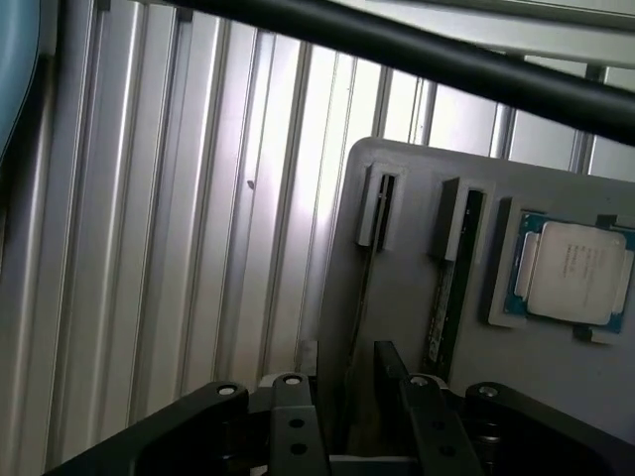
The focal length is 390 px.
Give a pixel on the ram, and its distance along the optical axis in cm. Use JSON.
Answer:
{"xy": [362, 289], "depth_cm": 18.3}

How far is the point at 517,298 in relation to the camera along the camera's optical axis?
17.2 centimetres

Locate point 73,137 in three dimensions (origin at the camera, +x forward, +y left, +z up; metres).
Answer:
(0.191, 0.120, 0.052)

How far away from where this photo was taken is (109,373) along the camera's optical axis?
0.646ft

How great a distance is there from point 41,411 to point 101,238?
9.5 cm

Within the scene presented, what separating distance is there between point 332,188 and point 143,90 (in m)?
0.105

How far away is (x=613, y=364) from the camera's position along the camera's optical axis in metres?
0.185

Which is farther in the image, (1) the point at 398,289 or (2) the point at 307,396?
(1) the point at 398,289

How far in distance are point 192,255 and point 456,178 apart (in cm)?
12.9

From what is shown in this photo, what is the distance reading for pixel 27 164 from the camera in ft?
0.629

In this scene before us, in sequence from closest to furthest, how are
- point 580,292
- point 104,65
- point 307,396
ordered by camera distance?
1. point 307,396
2. point 580,292
3. point 104,65

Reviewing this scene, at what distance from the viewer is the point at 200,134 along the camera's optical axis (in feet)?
0.626

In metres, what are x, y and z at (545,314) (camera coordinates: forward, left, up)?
(0.171, -0.101, -0.032)

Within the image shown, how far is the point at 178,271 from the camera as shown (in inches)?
7.65

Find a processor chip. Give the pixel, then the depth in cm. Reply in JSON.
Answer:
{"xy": [576, 274], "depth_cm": 16.9}

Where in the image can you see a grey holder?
(407, 175)

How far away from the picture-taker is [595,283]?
16.9 centimetres

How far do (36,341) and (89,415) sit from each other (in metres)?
0.046

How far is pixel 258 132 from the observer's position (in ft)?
0.628

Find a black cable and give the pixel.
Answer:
(397, 50)

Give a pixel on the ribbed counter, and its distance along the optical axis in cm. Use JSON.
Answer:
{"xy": [197, 248], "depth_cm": 19.5}

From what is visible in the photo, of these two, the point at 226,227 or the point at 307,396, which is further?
the point at 226,227
